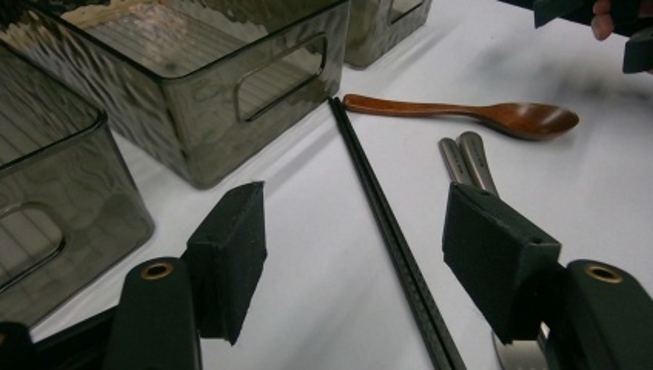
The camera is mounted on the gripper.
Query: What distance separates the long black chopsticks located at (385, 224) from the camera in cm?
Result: It's 19.7 cm away.
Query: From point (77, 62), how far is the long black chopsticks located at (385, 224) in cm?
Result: roughly 20.4 cm
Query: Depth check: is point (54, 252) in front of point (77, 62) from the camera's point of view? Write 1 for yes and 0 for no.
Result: 1
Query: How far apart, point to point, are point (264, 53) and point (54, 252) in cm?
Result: Somewhere around 13.4 cm.
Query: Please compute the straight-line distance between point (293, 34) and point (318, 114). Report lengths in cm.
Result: roughly 7.5 cm
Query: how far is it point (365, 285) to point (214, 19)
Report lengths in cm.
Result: approx 30.0 cm
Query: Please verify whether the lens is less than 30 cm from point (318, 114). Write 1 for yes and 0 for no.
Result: 1
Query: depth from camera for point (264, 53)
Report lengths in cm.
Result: It's roughly 18.2 cm from the lens.
